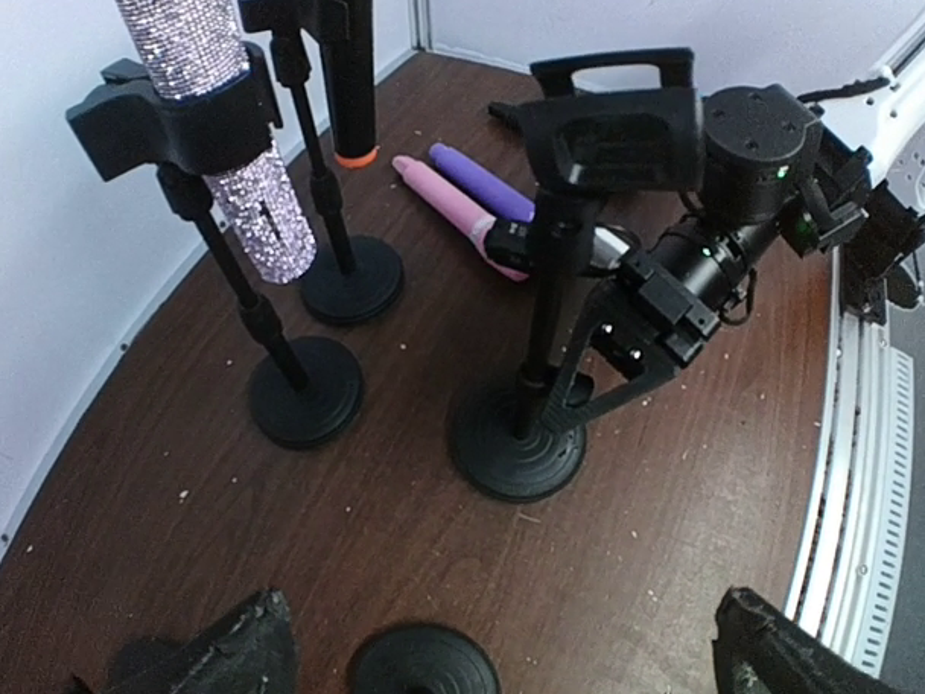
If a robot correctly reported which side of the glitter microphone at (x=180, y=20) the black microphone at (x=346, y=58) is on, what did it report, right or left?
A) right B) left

A)

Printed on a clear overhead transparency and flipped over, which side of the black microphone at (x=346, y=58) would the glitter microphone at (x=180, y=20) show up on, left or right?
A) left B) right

B)

